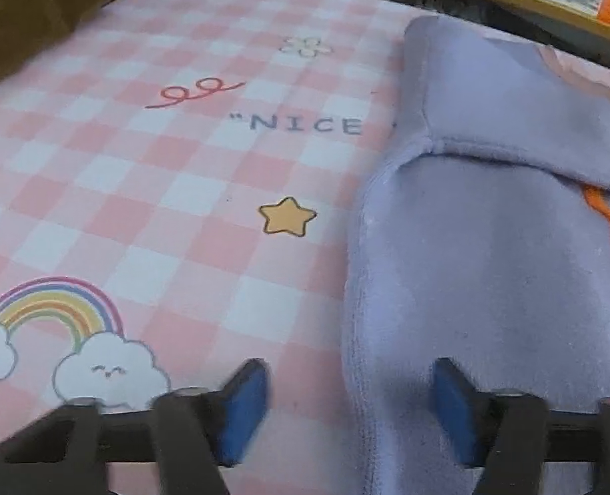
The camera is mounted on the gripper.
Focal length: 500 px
Report the depth value at the spot at pixel (520, 465). (in metres) Number only.
0.069
If I'm looking through this camera, how far away is the spot at pixel (227, 230)? (in metres) Number only.
0.220
i need the depth for the spot at pixel (98, 377)
(in metres) Number only.
0.166
How distant is the spot at pixel (604, 163) from the spot at pixel (520, 465)? (in metres) Number only.
0.263
What's the length of the vector from the spot at pixel (98, 377) to the spot at pixel (227, 230)? (in metres) Number only.
0.087
Let me check the distance from the spot at pixel (529, 475) to the spot at pixel (138, 221). (in metres) Number only.
0.196
For the spot at pixel (529, 475) and the spot at pixel (604, 163), which is farther from the camera?
spot at pixel (604, 163)
From the viewpoint of this shot, is the spot at pixel (253, 198) under 0.4 m away? True or false?
true
